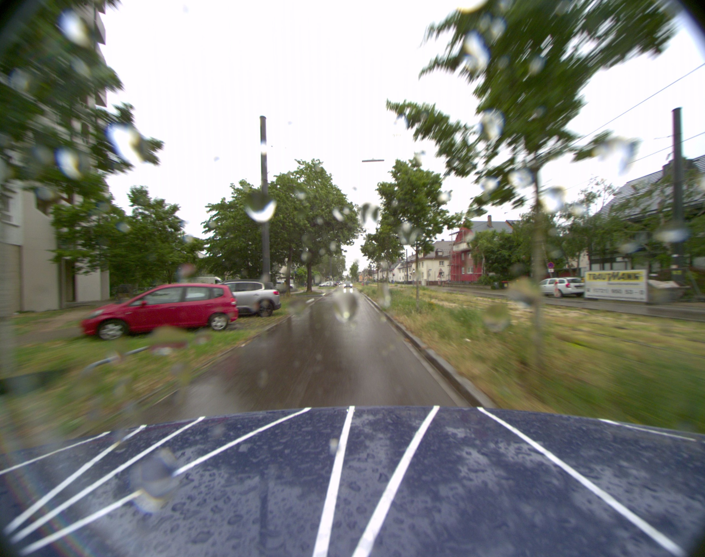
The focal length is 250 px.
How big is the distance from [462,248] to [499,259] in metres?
10.9

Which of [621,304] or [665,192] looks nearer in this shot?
[621,304]

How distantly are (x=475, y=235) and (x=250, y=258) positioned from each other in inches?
1343

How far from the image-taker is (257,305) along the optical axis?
10.8 metres

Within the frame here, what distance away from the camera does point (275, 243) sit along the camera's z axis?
56.3 ft

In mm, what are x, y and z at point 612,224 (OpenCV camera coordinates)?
(18501, -3851, 17843)

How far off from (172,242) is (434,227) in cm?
1575

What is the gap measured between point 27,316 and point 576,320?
22.7 meters

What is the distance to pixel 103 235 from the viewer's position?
12.9m

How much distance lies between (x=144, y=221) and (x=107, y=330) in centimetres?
964

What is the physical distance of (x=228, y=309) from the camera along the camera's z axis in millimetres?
8047

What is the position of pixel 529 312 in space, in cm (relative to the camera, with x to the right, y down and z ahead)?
(839, 162, 1184)

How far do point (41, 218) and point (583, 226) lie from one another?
35.9 meters

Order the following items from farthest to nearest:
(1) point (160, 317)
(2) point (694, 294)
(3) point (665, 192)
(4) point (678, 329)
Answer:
(3) point (665, 192), (2) point (694, 294), (4) point (678, 329), (1) point (160, 317)

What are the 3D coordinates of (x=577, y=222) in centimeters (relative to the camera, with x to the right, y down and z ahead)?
(2124, -533, 2370)

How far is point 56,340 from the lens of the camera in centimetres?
701

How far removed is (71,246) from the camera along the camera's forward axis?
39.3 feet

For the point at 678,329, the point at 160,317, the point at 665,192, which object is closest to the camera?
the point at 160,317

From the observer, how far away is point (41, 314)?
11.6m

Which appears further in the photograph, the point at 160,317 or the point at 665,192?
the point at 665,192

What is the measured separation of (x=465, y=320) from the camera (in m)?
8.25

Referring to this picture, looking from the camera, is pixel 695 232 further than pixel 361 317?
Yes

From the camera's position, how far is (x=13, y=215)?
1114 centimetres
